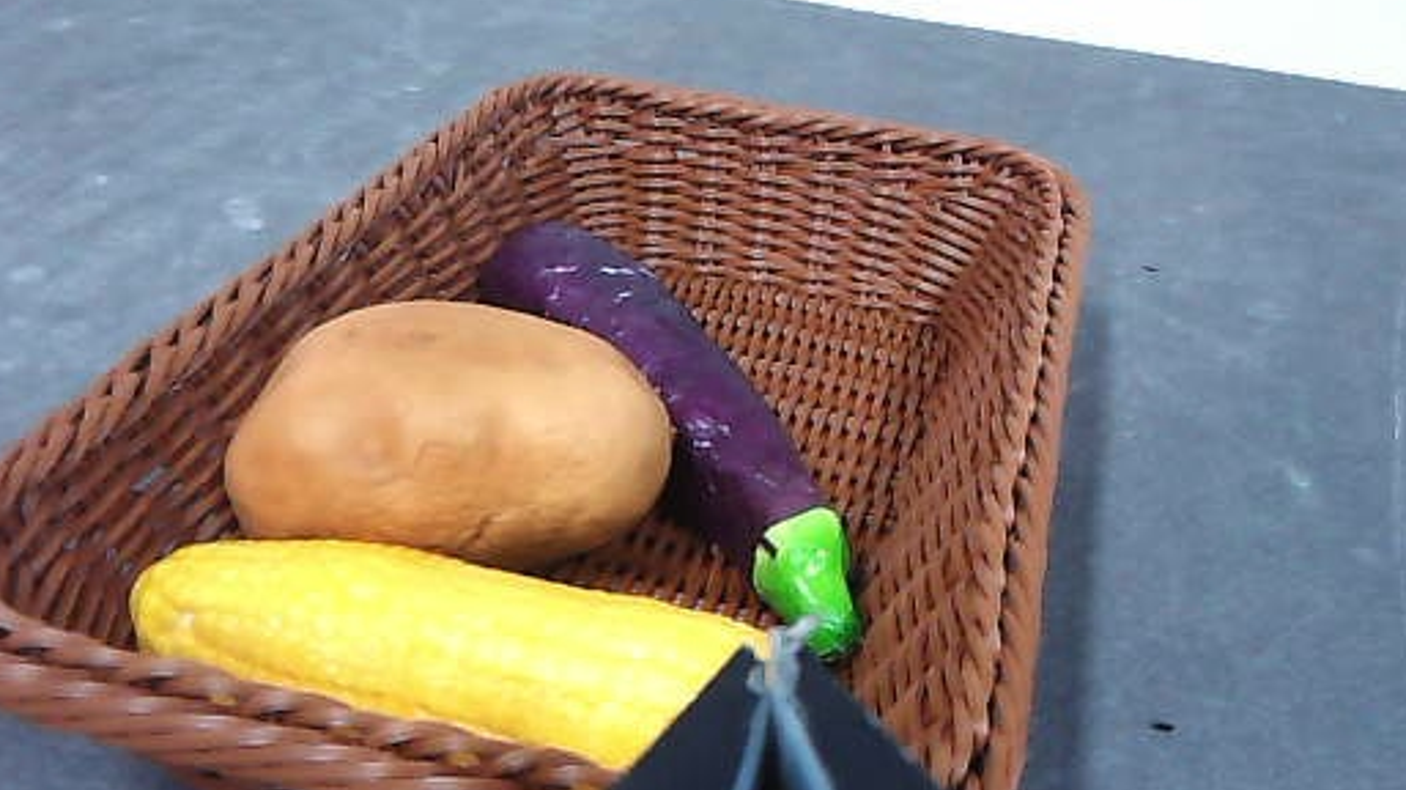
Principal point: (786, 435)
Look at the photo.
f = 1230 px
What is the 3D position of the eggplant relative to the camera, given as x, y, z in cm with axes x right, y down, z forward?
-1.0, 1.3, 28.3
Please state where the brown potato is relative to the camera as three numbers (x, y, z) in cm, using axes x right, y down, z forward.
-5.9, 0.1, 25.1
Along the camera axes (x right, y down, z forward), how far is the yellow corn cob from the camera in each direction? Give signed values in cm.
-7.3, 3.5, 22.4
